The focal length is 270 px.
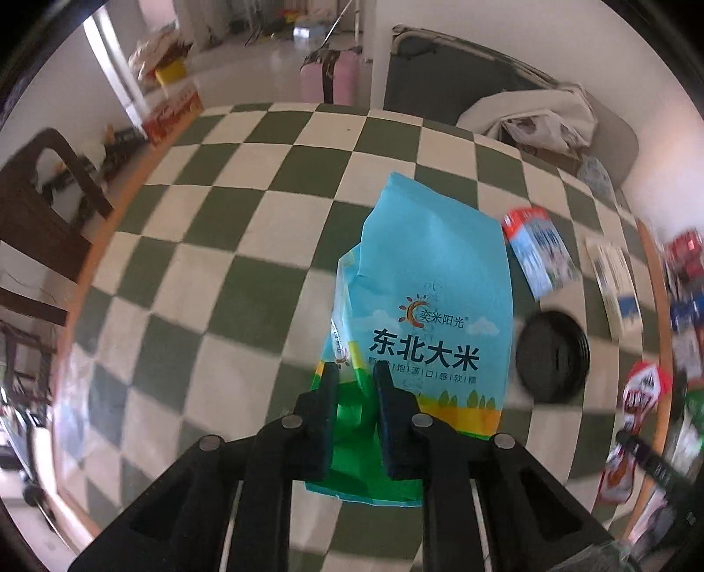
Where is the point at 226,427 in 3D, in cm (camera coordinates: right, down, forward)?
(-11.5, 11.7, 20.5)

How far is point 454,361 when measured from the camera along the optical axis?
125 millimetres

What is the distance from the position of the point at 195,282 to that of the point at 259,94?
2.300m

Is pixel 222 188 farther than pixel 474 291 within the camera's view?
Yes

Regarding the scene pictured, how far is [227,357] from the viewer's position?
0.746 feet

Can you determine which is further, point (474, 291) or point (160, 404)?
point (160, 404)

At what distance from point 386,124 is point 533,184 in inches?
9.59

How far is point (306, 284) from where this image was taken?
253 mm

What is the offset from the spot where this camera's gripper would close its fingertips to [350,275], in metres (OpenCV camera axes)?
(-0.002, -0.047, 0.011)

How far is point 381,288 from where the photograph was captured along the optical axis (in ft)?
0.450

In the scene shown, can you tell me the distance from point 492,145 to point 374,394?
16.90 inches

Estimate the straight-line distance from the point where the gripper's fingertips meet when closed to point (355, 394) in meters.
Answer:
0.021

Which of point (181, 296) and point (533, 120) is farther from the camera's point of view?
point (533, 120)

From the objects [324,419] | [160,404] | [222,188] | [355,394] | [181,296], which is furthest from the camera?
[222,188]

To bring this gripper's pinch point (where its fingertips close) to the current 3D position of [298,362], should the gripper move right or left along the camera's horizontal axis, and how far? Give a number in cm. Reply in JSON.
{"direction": "left", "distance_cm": 4.8}

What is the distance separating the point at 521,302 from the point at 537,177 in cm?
23.7

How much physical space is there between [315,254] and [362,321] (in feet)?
0.501

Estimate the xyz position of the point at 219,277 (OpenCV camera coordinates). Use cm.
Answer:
(-14.0, -2.3, 25.5)

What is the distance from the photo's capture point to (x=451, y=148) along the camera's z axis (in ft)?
1.084

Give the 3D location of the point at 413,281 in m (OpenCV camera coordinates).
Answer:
(0.032, -0.009, 0.140)

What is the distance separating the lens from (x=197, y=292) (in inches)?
9.81

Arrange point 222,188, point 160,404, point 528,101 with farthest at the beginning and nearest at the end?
point 528,101, point 222,188, point 160,404

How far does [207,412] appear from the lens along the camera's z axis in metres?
0.209

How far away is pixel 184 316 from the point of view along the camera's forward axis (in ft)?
0.787

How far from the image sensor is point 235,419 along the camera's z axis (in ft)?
0.683

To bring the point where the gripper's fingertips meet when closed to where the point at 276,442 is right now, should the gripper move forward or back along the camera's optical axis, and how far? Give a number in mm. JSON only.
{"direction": "back", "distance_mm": 66}

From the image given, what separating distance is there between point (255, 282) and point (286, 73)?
233.9 centimetres
